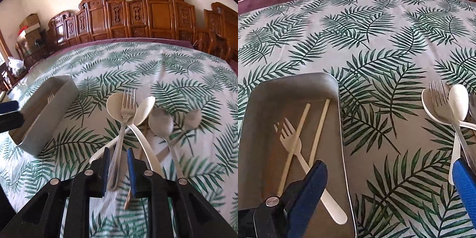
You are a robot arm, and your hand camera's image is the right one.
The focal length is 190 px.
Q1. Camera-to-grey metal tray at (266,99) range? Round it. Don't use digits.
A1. twenty-five centimetres

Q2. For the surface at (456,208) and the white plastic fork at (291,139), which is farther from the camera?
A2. the white plastic fork at (291,139)

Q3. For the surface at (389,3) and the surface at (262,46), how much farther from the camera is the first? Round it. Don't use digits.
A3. ten centimetres

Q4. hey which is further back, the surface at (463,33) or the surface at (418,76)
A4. the surface at (463,33)

